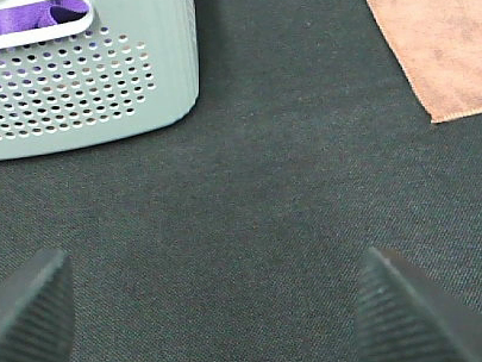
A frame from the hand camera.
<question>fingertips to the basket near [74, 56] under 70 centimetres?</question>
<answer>Yes</answer>
